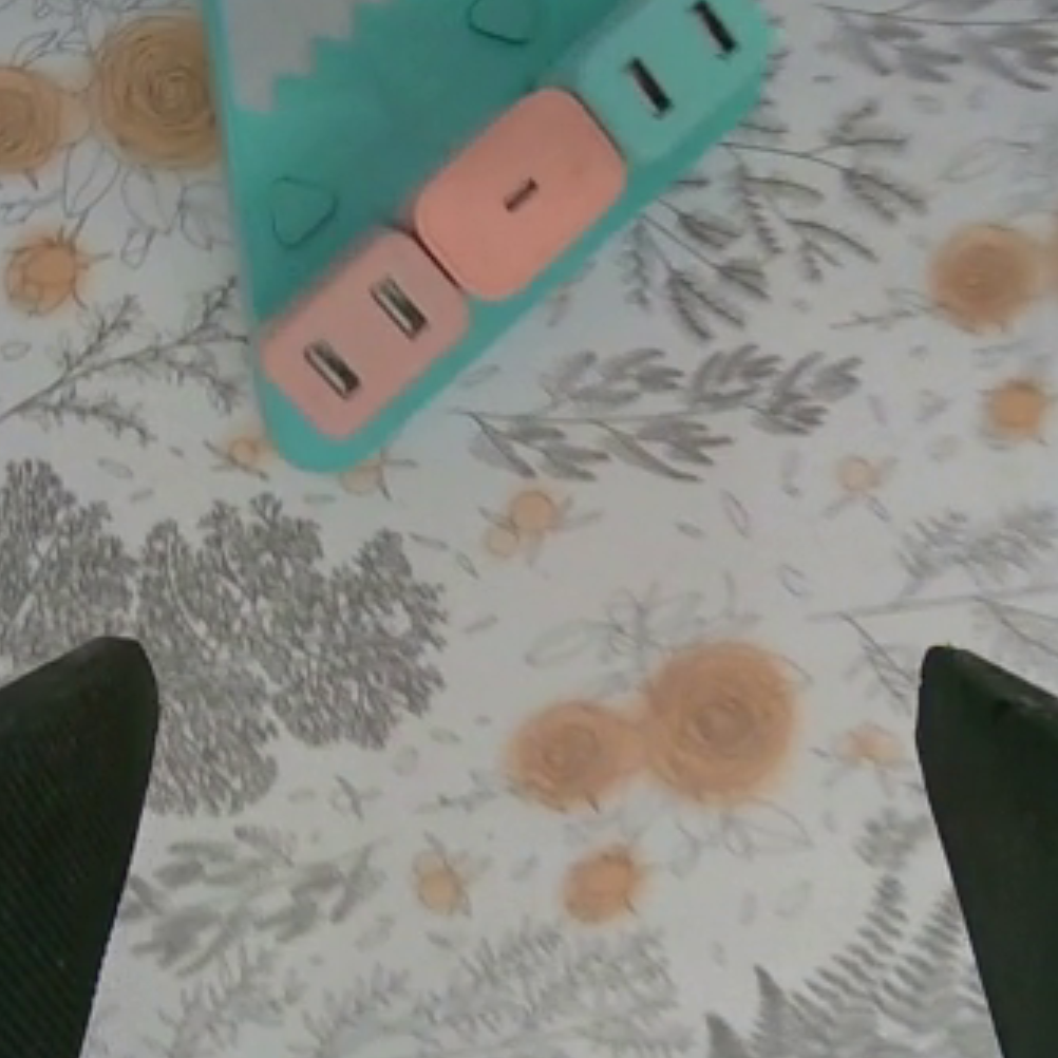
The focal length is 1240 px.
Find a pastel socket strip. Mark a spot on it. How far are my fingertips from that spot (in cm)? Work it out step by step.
Where the fingertips would meet: pixel (530, 669), depth ≈ 14.9 cm
Pastel socket strip: pixel (451, 112), depth ≈ 28.4 cm
Ahead = object depth − fingertip depth = 28.4 − 14.9 = 13.5 cm
Right of the fingertips ≈ -1.7 cm
Down from the fingertips ≈ -11.1 cm
Straight-line distance = √(ahead² + right² + down²) = √(13.5² + (-1.7)² + (-11.1)²) = 17.6 cm
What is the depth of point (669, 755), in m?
0.34
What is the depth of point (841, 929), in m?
0.35
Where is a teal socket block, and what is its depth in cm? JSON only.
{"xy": [375, 33], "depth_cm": 27.8}
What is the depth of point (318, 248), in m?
0.28
